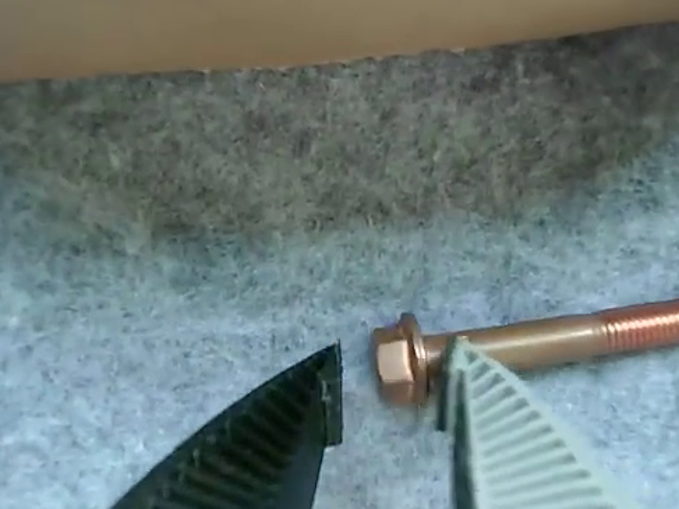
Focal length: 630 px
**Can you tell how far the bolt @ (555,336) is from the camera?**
Approx. 122 mm.

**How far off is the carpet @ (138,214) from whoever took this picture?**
Approx. 123 mm.

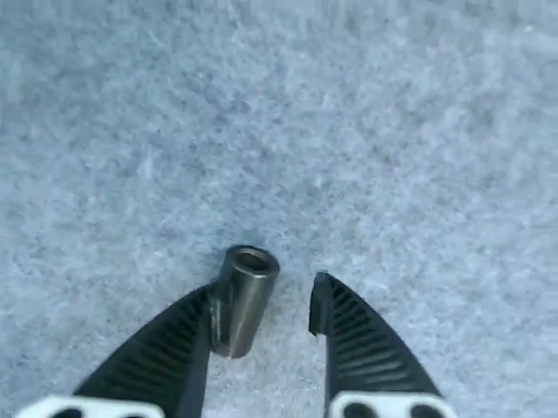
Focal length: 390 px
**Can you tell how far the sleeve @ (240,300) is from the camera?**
Approx. 115 mm.

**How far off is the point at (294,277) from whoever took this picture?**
Approx. 132 mm.

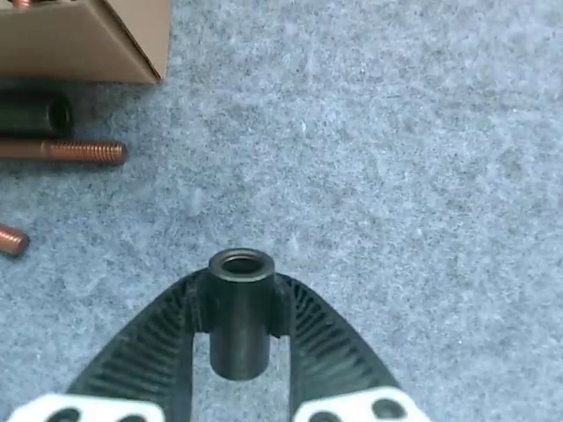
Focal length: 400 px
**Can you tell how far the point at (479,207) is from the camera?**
Approx. 164 mm.

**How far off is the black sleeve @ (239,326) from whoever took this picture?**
Approx. 114 mm.

